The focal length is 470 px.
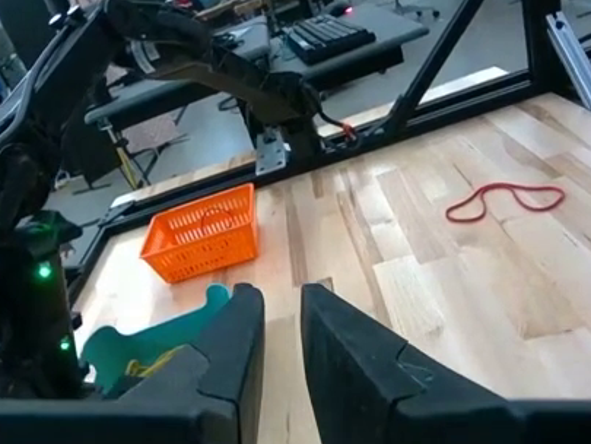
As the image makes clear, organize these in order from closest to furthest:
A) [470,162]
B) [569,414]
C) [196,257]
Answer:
1. [569,414]
2. [196,257]
3. [470,162]

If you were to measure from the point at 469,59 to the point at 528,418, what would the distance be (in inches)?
127.44

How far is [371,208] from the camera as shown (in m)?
0.606

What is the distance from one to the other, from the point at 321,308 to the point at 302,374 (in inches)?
13.26

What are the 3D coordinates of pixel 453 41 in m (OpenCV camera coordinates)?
(0.216, -0.250, 0.683)

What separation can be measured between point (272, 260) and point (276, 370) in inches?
6.84

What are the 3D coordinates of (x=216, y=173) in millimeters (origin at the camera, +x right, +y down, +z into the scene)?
(-147, -90, 861)

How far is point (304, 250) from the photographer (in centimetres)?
57.1

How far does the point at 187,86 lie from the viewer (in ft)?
3.460

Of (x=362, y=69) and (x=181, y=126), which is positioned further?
(x=181, y=126)

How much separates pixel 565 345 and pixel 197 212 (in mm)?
457

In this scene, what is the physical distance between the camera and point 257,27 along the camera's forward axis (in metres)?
1.328

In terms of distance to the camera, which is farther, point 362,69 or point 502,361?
point 362,69

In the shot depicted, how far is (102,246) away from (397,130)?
0.506 metres

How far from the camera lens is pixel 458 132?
2.313 ft

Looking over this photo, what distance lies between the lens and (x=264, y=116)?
69.8 centimetres

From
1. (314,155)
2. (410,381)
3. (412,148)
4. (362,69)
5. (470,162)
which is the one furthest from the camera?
(362,69)

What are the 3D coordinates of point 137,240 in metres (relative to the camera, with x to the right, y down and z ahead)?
(-0.256, 0.030, 0.742)

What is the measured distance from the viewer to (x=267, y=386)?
1.342 ft

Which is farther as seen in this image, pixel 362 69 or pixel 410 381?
pixel 362 69

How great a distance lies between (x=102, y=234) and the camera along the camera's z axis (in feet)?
2.534

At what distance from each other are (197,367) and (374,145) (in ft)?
2.300

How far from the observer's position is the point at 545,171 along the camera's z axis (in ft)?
1.828
